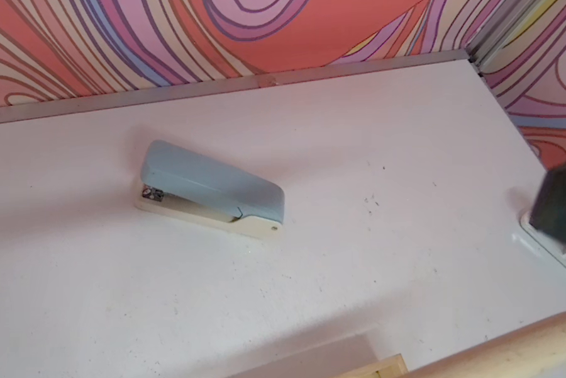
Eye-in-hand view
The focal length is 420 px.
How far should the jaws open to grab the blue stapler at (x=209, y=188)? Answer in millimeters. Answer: 66
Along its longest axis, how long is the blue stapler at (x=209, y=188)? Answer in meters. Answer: 0.144
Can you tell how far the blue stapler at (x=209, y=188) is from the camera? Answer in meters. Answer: 0.394
